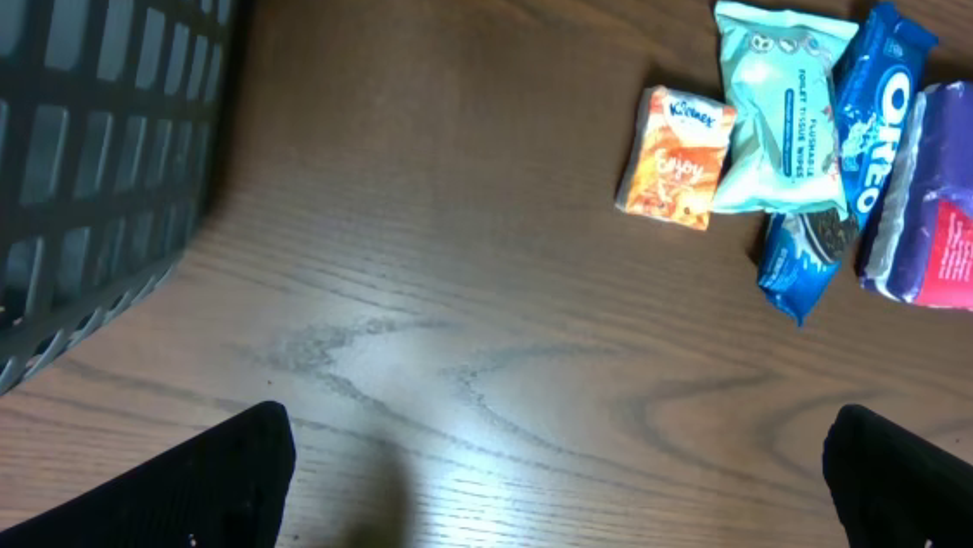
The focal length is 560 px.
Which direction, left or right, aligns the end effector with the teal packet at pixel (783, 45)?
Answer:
Right.
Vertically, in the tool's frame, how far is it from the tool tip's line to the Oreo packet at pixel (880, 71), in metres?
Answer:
Up: 0.016 m.
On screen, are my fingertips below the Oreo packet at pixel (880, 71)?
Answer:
Yes.
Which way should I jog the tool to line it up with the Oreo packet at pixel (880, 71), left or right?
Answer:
Right.
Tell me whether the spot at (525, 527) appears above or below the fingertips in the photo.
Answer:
Below.
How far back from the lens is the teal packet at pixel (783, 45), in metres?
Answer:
0.311 m.
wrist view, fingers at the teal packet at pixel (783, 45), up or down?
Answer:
Up.
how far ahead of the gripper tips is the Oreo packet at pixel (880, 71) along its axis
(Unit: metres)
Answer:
0.265 m.
